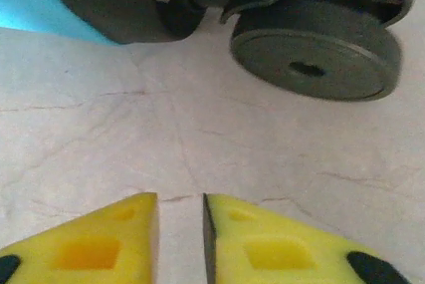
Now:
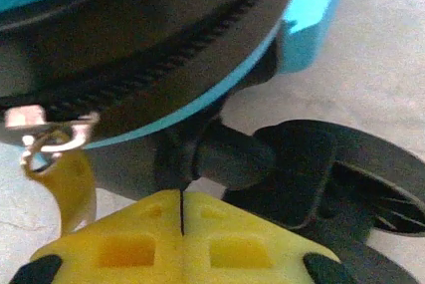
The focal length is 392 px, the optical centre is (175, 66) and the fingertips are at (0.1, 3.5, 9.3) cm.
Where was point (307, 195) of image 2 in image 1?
out of view
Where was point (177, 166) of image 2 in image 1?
[175, 0]
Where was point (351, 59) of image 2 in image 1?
out of view
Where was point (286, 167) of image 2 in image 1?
out of view
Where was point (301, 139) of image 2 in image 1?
out of view
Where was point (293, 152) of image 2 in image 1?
out of view
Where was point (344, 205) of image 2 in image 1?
out of view
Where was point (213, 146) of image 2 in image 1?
out of view
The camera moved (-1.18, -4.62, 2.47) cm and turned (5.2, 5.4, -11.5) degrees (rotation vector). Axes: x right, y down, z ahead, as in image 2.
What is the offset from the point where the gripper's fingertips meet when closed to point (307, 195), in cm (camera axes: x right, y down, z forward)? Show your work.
Same point in image 1: out of view, so can't triangulate
Estimated depth ≈ 10.5 cm
Right of the camera = (x - centre x) * depth / focal length = (307 - 175) * 10.5 / 392 = 3.5 cm
Down from the camera = (y - centre y) * depth / focal length = (195 - 66) * 10.5 / 392 = 3.5 cm
Offset = (right, down, depth) - fingertips = (3.5, 3.5, 10.5) - (0.1, 3.5, 9.3) = (3.4, 0.0, 1.2) cm
Between the fingers? maybe
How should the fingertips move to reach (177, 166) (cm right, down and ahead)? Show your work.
Same point in image 1: (175, 0)
Lens distortion: small
With the camera's turn undone = (175, 0) rotated by (-5.2, -5.4, 11.5) degrees = (148, 33)
Parallax in y = 33 - 166 = -133 px
Pixels from centre = 33 - 66 = -33 px
Depth = (focal length * move down - pixels from centre * move ahead) / parallax = (392 * (-4.62) - (-33) * 2.47) / (-133) = (-1811.04 - (-81.51)) / (-133) = -1729.53 / (-133) = 13.0 cm
Right of the camera = (x - centre x) * depth / focal length = (177 - 175) * 13.0 / 392 = 0.1 cm
Down from the camera = (y - centre y) * depth / focal length = (166 - 66) * 13.0 / 392 = 3.3 cm
Offset = (right, down, depth) - fingertips = (0.1, 3.3, 13.0) - (0.1, 3.5, 9.3) = (0.0, -0.2, 3.7) cm
Between the fingers? no
